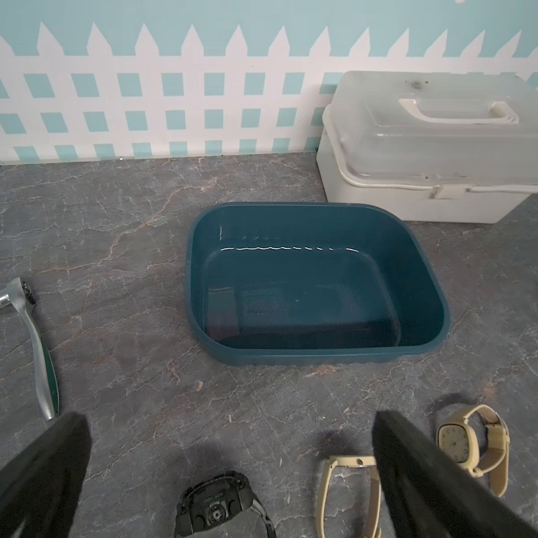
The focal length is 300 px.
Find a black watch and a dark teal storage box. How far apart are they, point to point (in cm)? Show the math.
Black watch: pixel (220, 497), depth ≈ 20.9 cm
Dark teal storage box: pixel (310, 283), depth ≈ 35.9 cm
Difference in the image plane ≈ 16.6 cm
Depth difference = 35.9 − 20.9 = 15.0 cm
Distance = √(difference in the image plane² + depth difference²) = √(16.6² + 15.0²) = 22.4 cm
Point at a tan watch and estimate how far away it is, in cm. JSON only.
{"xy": [457, 436], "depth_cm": 26.3}
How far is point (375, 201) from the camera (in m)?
0.389
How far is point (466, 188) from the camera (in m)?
0.368
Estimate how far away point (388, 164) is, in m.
0.350
